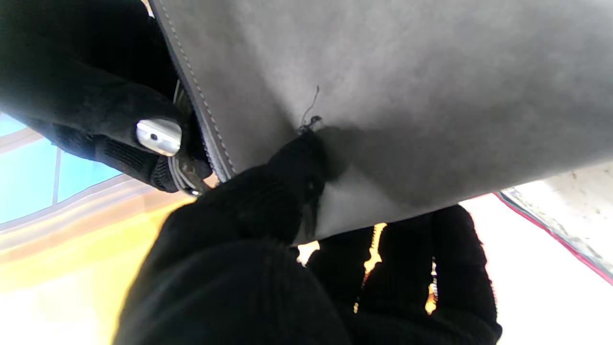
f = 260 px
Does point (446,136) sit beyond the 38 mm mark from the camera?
yes
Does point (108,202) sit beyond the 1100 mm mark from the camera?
no
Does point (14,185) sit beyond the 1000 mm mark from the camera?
no
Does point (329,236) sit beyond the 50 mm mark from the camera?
yes
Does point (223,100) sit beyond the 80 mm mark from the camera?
yes
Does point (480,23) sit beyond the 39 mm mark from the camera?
yes
